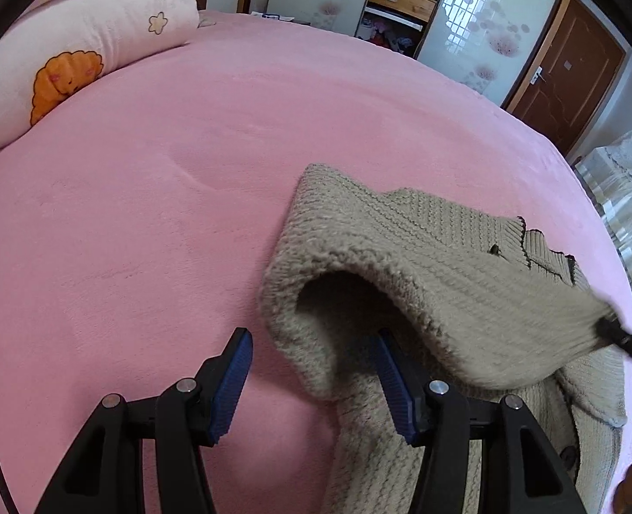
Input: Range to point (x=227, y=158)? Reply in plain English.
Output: Looks like 22.2 centimetres.
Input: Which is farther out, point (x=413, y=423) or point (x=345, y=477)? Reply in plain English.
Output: Point (x=345, y=477) sits farther back.
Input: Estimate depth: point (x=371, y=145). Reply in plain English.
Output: Depth: 28.6 centimetres.
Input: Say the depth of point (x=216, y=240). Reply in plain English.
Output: Point (x=216, y=240) sits about 17.3 centimetres away.
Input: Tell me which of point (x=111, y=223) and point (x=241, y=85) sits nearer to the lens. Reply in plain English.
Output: Closer: point (x=111, y=223)
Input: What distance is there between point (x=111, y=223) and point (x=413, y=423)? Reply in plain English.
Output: Somewhere around 22.1 centimetres.
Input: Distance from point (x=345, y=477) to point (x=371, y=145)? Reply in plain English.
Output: Approximately 30.5 centimetres.
